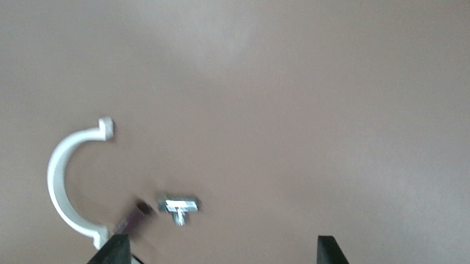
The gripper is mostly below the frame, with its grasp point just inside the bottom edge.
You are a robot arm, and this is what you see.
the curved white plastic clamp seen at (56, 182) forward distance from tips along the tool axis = 327 millimetres
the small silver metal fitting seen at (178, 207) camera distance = 471 millimetres
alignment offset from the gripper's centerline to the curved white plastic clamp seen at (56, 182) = left: 283 millimetres / down: 44 millimetres
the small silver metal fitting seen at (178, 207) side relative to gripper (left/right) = left
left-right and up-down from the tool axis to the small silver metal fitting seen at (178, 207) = left: 86 millimetres / down: 74 millimetres
